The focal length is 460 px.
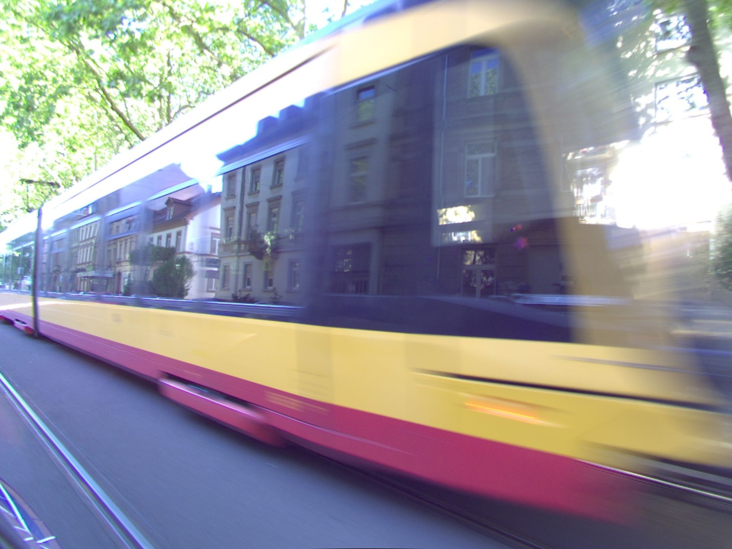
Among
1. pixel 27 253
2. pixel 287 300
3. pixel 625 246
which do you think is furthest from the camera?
pixel 27 253

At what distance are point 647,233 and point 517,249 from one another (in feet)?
1.80

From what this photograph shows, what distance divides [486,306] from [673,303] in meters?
0.75

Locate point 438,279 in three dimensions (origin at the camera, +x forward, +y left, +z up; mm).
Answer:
(2424, -386, -24)

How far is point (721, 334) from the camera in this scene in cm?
169

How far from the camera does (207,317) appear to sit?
4.22 meters

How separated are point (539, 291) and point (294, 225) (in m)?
6.10

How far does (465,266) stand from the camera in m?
2.32

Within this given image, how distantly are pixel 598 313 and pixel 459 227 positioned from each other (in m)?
0.79

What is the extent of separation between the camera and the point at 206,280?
4539mm

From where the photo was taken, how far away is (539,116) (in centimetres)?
204

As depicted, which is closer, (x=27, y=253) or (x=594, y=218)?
(x=594, y=218)

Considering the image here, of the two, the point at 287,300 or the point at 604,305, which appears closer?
the point at 604,305

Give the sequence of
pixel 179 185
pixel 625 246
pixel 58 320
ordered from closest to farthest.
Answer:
pixel 625 246, pixel 179 185, pixel 58 320

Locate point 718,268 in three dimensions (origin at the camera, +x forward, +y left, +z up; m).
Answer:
(1.70, -1.32, 0.02)

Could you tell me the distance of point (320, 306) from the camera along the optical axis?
304 cm

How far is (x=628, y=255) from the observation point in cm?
193

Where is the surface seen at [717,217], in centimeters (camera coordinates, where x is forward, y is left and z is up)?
(174, -136, 21)

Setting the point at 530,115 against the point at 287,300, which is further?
the point at 287,300

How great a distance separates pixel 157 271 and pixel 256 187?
2125 mm

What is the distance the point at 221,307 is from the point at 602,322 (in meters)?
3.11

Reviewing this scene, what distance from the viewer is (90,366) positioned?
7.60m

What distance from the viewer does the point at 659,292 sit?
1813 millimetres
